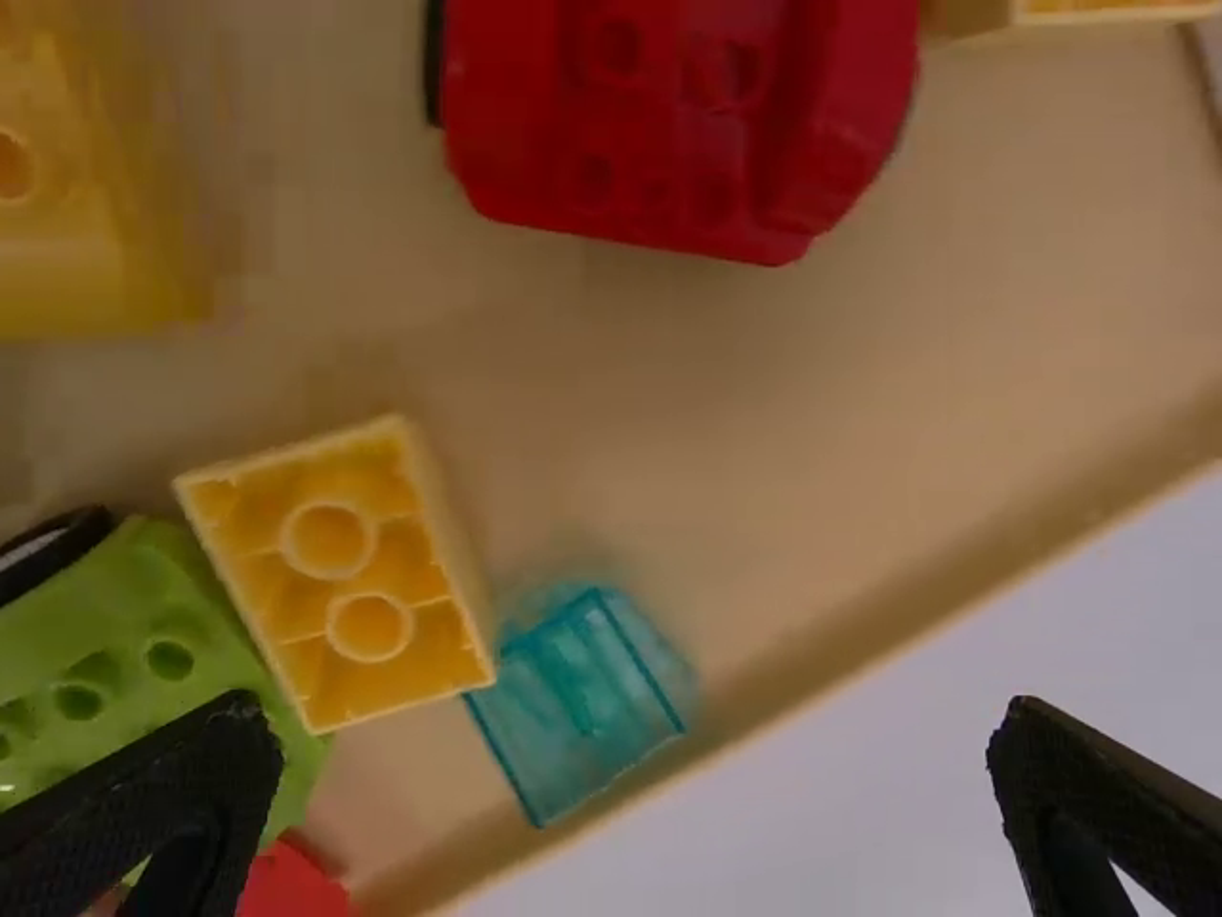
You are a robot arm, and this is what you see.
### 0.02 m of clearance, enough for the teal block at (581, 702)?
no

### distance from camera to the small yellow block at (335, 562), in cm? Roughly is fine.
11 cm

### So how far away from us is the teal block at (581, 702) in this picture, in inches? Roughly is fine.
5 in

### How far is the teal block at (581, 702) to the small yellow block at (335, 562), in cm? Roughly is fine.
5 cm

